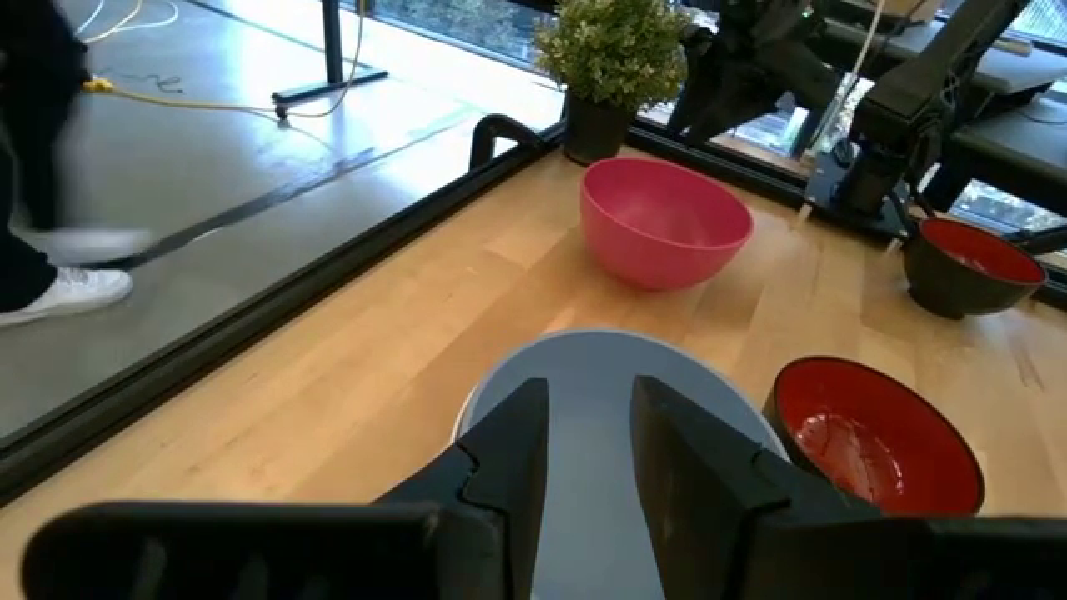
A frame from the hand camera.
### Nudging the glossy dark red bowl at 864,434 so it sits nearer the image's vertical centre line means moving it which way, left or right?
left

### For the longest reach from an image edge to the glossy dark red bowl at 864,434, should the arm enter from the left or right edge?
left

